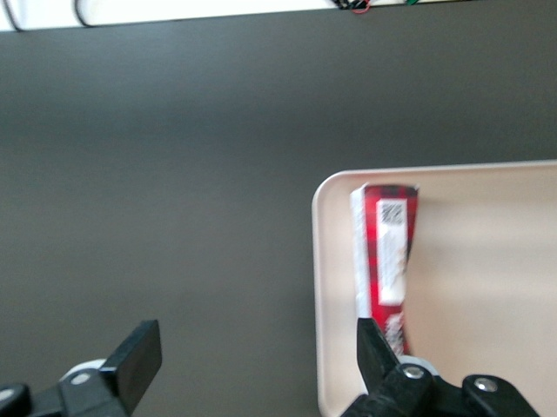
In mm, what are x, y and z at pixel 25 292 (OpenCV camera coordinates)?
(-300, 93, 395)

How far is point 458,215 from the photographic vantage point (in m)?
0.336

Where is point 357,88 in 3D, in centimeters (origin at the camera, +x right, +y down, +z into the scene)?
(7.9, -13.0, 35.0)

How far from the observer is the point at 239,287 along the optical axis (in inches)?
14.28

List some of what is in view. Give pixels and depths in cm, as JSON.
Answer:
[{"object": "tray", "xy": [324, 286], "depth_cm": 34.9}, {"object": "red cookie box", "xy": [385, 256], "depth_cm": 24.4}]

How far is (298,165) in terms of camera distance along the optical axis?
35.7 centimetres

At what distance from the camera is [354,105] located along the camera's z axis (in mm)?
351

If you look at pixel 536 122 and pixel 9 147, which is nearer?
pixel 536 122

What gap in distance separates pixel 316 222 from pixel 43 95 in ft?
1.155

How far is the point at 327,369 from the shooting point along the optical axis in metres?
0.349

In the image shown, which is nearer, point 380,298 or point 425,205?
point 380,298

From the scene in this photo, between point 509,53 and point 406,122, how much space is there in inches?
4.67

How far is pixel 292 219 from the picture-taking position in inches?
14.03

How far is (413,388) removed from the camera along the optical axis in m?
0.095

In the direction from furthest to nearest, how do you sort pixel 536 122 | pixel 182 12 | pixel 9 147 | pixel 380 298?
pixel 9 147, pixel 182 12, pixel 536 122, pixel 380 298

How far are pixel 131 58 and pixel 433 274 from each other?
0.404m

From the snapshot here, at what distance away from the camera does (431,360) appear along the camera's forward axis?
338 mm

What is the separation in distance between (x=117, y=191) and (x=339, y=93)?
0.269 meters
